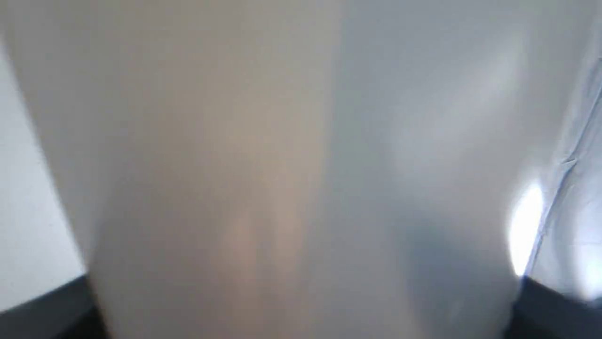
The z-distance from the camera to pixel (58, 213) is 26.3 cm.
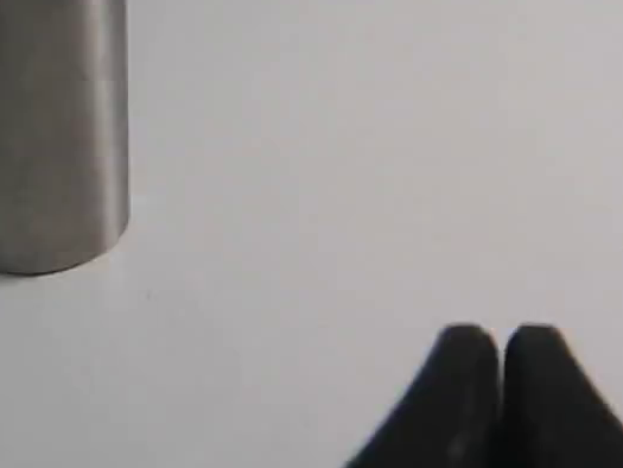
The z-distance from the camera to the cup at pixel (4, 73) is 34.9 cm.
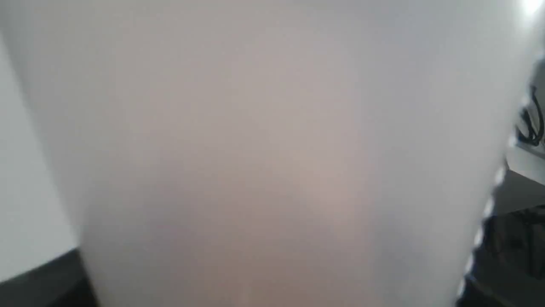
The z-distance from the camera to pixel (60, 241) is 23.9 cm.
